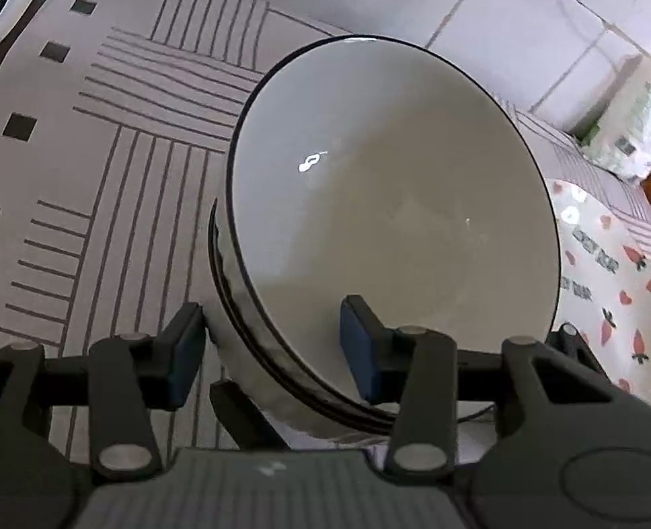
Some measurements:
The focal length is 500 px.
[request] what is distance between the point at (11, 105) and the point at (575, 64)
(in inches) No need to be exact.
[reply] Approximately 19 in.
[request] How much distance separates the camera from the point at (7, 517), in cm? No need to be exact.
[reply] Approximately 5 cm.
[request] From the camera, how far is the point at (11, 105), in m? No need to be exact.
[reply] Approximately 0.21 m.
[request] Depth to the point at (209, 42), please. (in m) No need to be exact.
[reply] Approximately 0.30 m.
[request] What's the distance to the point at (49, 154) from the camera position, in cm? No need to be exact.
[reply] Approximately 21 cm.
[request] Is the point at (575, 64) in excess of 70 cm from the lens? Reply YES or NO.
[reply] NO.
